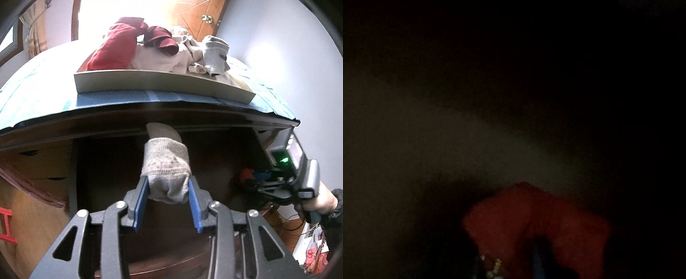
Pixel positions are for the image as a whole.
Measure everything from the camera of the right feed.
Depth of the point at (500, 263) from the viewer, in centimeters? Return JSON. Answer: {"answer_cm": 9.8}
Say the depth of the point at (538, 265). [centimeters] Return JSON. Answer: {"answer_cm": 9.4}
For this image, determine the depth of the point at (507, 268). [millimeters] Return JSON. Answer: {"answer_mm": 99}
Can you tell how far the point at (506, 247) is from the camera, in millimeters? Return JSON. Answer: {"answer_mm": 99}
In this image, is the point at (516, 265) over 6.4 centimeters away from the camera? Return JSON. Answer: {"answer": true}
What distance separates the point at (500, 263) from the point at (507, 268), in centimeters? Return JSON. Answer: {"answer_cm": 0.3}
